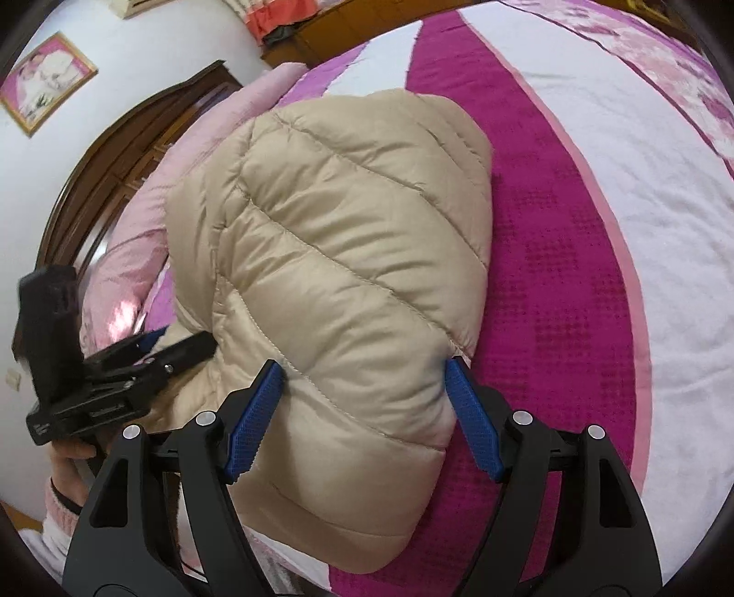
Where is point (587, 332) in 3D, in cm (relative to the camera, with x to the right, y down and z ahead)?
(12.6, 2.2, 11.9)

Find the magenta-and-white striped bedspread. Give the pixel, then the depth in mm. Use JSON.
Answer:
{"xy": [597, 230], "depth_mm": 137}

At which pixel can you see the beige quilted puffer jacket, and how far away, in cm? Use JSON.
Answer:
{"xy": [349, 257], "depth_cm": 11.8}

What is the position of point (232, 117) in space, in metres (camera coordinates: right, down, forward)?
(-0.530, -0.711, 0.877)

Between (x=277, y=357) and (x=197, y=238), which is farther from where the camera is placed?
(x=197, y=238)

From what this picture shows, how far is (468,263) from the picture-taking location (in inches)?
4.98

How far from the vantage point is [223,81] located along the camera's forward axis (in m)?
1.29

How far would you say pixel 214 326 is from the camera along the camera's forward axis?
162mm

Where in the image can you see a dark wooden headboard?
[115,152]

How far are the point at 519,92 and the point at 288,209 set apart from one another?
0.33 meters

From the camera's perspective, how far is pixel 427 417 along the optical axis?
4.05 inches

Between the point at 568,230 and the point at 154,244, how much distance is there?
942mm

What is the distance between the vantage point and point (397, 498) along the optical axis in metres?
0.10

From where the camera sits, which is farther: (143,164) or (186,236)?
(143,164)

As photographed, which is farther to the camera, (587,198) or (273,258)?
(587,198)

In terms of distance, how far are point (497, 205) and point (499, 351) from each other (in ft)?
0.38

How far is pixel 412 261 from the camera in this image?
115 mm

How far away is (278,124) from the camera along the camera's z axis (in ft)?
0.45

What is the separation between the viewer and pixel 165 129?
1.04 m

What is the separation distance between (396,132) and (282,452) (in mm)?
167
